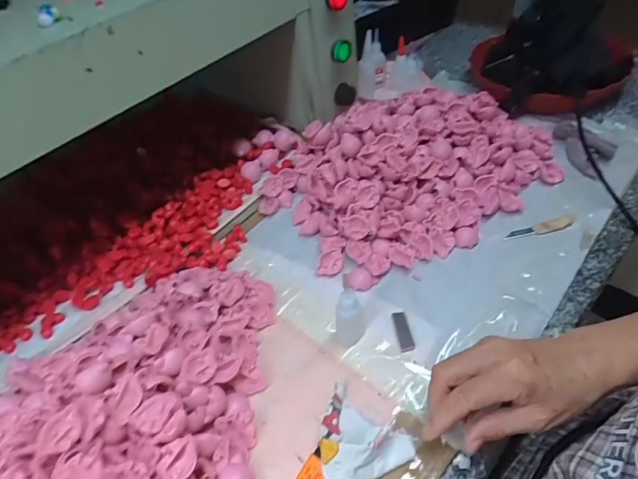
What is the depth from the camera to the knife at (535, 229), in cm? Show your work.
Edges: (504, 240), (574, 219)
Physical size parallel to the image plane ≈ 8.8 cm
Size in the image = √((574 − 504)² + (240 − 219)²) = 73 px
Focal length ≈ 410 px
Depth = focal length × physical size / size in the image = 410 × 8.8 / 73 = 49.4 cm
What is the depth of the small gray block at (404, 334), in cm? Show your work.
Edges: (397, 312), (409, 351)
Physical size parallel to the image plane ≈ 4.1 cm
Size in the image = √((409 − 397)² + (351 − 312)²) = 41 px
Depth = focal length × physical size / size in the image = 410 × 4.1 / 41 = 41.0 cm
